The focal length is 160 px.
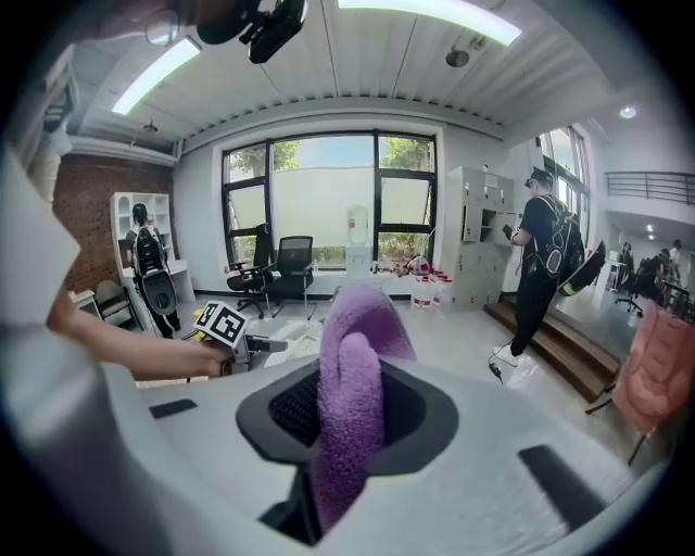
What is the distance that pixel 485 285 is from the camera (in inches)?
72.85

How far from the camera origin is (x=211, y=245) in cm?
233.9

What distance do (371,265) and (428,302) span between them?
0.96m

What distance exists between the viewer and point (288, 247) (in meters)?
2.13

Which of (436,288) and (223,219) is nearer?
(436,288)

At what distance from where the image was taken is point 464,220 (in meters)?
1.68

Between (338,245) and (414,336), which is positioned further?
(338,245)

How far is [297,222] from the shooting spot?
2.51m

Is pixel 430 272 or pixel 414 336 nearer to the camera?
pixel 414 336

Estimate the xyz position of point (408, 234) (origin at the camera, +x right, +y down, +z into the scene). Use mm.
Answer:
(935, -619, 2466)

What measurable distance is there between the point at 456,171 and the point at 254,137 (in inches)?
117.38

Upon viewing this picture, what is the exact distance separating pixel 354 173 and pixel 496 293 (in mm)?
2764

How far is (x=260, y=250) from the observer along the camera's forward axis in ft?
7.00

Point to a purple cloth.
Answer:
[350, 428]

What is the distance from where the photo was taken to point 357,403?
0.07m

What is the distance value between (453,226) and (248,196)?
3215mm

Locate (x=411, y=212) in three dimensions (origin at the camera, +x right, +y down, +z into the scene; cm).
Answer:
(96.6, -95.9, 240.3)

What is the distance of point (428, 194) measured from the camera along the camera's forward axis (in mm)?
2301
